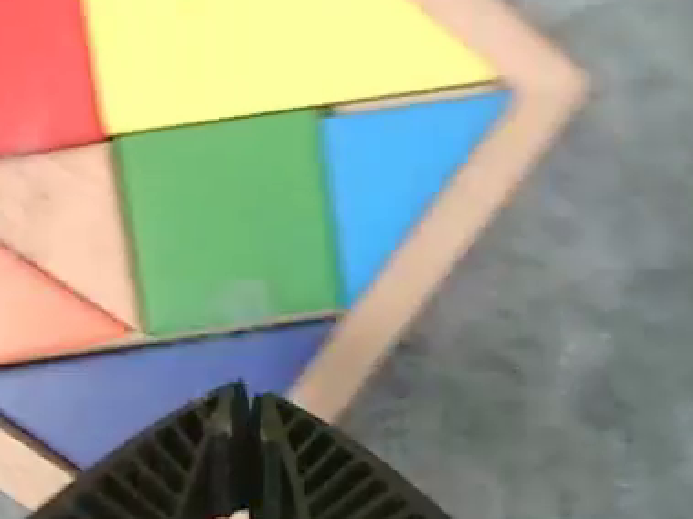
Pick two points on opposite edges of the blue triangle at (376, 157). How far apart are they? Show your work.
True size ≈ 2.3 cm
Opposite edges: (326, 118), (430, 200)
Size in the image = sqrt((430 - 326)^2 + (200 - 118)^2) = 132 px
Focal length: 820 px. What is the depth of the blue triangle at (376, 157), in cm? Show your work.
Distance = focal length * true size / size in the image = 820 * 2.3 / 132 = 14.3 cm
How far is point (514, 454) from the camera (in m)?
0.16
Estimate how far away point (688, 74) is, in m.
0.16
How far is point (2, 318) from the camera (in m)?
0.14
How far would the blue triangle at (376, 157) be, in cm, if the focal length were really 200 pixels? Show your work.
Distance = focal length * true size / size in the image = 200 * 2.3 / 132 = 3.5 cm
